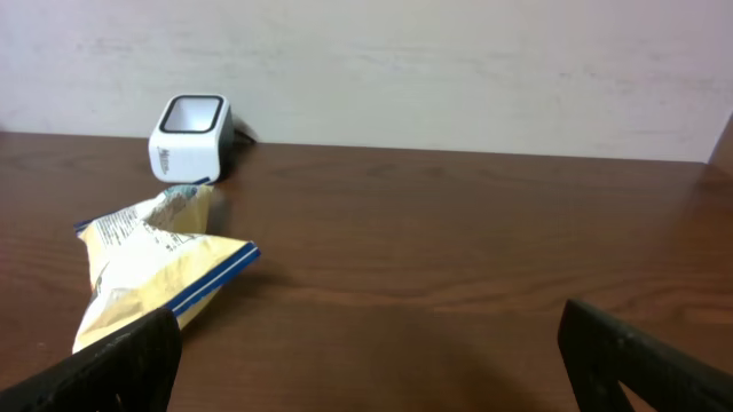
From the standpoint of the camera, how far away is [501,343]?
0.288 m

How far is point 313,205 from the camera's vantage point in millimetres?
454

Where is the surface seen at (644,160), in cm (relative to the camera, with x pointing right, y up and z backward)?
(45.8, 7.1, -60.0)

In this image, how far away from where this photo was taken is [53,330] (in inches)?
11.38

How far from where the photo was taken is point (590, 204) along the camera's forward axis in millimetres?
477

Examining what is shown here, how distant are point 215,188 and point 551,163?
0.498 metres

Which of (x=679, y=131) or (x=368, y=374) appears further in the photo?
(x=679, y=131)

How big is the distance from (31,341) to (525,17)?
63.8cm

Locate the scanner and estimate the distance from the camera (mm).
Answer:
(190, 137), 462 mm

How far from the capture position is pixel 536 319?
0.310 m

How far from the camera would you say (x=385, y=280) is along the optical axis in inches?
13.60

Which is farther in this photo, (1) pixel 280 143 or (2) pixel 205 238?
(1) pixel 280 143

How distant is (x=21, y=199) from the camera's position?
0.449 meters

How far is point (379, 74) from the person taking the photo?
1.812 feet

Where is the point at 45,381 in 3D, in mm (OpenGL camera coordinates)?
(-53, -30, -62)

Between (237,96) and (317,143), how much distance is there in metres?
0.143

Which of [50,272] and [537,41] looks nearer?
[50,272]

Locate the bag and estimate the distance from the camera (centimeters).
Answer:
(149, 269), 24.6 centimeters

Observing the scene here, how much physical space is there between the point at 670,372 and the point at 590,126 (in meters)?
0.622
